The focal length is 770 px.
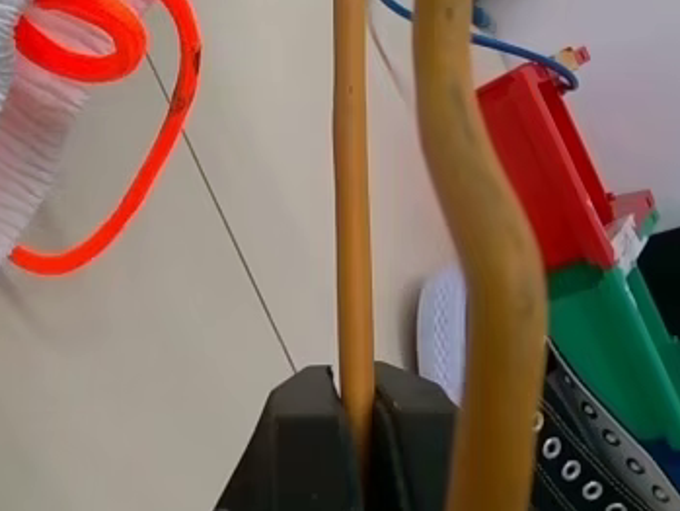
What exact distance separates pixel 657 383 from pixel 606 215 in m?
0.149

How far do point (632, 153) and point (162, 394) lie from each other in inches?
19.04

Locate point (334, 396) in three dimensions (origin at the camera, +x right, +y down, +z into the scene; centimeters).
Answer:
(-0.1, 1.4, 7.8)

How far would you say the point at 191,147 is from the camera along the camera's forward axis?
303 mm

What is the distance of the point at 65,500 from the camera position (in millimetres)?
206

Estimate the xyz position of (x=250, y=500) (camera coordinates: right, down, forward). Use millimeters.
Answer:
(-8, 22, 66)

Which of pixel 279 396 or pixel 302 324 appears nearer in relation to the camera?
pixel 279 396

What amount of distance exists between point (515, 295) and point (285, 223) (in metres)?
0.289

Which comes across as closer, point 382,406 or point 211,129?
point 382,406

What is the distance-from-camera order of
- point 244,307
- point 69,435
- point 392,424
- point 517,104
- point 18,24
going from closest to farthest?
point 392,424
point 18,24
point 69,435
point 244,307
point 517,104

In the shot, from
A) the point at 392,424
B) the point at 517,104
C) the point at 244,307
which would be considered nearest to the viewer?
the point at 392,424

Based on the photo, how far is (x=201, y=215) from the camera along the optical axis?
295 mm

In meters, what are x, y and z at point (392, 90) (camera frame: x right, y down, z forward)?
(0.031, -0.098, 0.472)

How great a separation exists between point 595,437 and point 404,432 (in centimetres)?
34.7

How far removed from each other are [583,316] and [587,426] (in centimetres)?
9.4

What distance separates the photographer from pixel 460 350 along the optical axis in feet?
1.192

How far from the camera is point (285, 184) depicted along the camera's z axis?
0.349 metres

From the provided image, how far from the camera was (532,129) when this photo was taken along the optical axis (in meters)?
0.448

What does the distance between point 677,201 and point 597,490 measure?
303 millimetres

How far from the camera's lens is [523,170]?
0.459 metres

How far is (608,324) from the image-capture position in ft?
1.499

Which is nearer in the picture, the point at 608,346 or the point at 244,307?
the point at 244,307

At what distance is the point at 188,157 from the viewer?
0.299 metres
